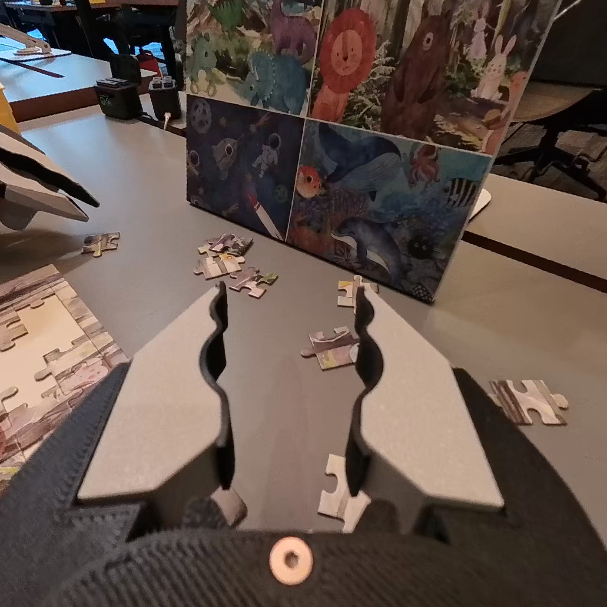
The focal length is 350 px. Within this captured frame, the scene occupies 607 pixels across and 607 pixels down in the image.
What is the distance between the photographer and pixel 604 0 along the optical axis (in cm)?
21.2

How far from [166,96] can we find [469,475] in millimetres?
755

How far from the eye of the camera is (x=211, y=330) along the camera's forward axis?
103mm

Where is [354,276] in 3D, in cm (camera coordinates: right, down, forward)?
(4.5, -2.4, 31.6)

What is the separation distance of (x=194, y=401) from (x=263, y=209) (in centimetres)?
30.3

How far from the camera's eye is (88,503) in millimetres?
58

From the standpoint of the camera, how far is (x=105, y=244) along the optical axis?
35.4cm

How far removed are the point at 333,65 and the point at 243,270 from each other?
6.96 inches

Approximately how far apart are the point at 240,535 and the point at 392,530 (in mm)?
24

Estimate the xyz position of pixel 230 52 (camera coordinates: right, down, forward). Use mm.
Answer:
(-66, -225, 323)

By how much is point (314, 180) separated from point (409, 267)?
4.47 inches

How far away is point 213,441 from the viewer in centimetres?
6.9

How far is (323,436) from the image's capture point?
0.20m

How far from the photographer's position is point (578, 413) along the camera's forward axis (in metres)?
0.22

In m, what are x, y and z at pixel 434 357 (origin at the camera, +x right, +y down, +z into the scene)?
(0.035, 0.015, 0.095)

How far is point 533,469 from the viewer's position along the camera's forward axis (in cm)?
6.7

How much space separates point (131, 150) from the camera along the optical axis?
0.55 metres
